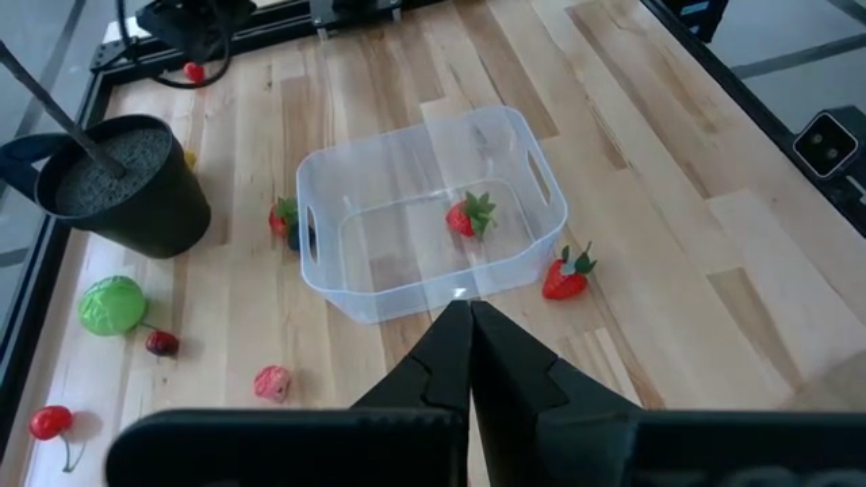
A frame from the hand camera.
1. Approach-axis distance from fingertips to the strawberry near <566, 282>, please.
0.219 meters
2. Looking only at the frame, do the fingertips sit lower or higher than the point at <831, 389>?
higher
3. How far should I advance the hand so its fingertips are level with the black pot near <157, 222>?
0.272 meters
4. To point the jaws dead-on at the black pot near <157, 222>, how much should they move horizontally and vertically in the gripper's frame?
0.258 meters to the left and 0.055 meters down
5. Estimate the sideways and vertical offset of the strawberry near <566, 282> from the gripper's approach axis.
0.091 meters to the right and 0.088 meters down
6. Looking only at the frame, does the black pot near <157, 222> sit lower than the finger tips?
no
